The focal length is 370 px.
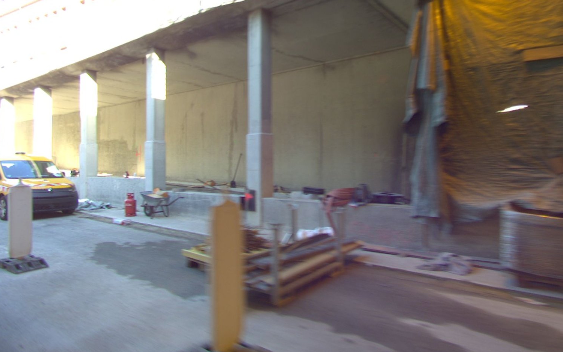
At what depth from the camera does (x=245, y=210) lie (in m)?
8.39

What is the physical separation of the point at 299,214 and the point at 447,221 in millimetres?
2835

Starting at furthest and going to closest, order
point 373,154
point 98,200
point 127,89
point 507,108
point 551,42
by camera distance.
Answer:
1. point 127,89
2. point 98,200
3. point 373,154
4. point 507,108
5. point 551,42

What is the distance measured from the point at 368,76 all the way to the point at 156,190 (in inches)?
282

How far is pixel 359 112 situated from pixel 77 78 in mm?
10776

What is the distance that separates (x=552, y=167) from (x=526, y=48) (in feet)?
5.25

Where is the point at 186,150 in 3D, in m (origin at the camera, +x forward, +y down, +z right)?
(17.24, -1.17, -4.43)

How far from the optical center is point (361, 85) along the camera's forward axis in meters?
11.8

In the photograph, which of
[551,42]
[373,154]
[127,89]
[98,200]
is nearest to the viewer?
[551,42]

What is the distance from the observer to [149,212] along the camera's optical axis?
10.00 m

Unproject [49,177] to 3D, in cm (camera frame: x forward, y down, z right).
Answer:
(1085, 4, -683)

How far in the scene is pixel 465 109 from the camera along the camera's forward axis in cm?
557

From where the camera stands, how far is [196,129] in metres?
16.7

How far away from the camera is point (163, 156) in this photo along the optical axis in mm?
10856

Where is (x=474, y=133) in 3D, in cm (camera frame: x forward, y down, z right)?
(551, -61, 281)

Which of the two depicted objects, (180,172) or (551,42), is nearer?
(551,42)

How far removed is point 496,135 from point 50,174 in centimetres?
1132

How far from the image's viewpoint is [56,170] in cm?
1126

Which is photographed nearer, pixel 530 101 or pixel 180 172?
pixel 530 101

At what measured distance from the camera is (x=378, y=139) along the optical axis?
11.6 metres

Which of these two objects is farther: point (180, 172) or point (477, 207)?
point (180, 172)

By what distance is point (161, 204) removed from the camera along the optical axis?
9552 millimetres

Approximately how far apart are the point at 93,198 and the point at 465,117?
11.9 meters
